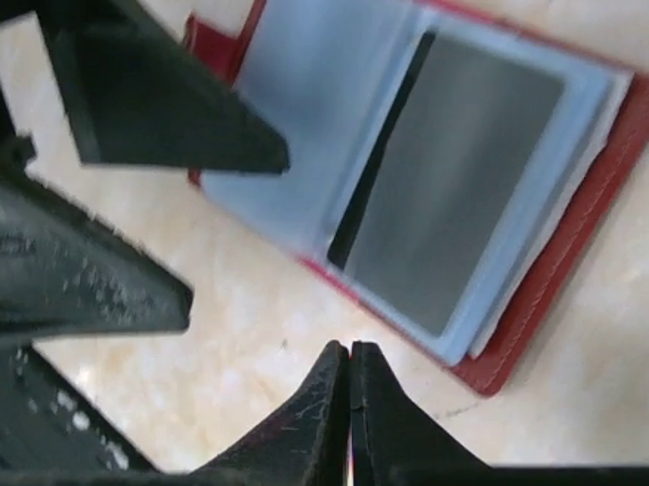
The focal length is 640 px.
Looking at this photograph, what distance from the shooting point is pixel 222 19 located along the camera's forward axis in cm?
27.5

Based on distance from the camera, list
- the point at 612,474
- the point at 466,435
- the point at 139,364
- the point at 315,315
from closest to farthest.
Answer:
the point at 612,474, the point at 466,435, the point at 315,315, the point at 139,364

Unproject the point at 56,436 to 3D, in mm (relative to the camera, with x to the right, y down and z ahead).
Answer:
(-136, 99, 332)

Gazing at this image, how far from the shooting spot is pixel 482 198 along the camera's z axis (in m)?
0.189

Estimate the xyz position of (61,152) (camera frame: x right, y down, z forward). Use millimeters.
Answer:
(-135, -46, 342)

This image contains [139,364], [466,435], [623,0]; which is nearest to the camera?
[623,0]

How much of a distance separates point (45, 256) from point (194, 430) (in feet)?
0.524

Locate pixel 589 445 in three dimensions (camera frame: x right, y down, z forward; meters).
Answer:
(0.077, 0.059, 0.178)

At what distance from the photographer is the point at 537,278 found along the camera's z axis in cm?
18.2

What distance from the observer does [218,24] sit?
0.906 ft

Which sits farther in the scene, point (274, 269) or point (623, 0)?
point (274, 269)

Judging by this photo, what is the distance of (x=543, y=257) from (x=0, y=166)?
13.9cm

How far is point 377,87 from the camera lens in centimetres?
21.6

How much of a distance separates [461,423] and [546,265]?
0.060 meters

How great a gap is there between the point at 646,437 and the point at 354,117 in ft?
0.446

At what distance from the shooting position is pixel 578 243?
18.0 centimetres

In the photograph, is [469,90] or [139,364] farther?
[139,364]

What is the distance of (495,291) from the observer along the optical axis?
7.26 inches

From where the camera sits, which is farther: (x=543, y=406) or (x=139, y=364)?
(x=139, y=364)

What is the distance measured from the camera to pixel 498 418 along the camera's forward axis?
195 millimetres

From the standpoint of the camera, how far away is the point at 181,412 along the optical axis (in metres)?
0.282

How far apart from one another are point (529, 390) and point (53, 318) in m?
0.134
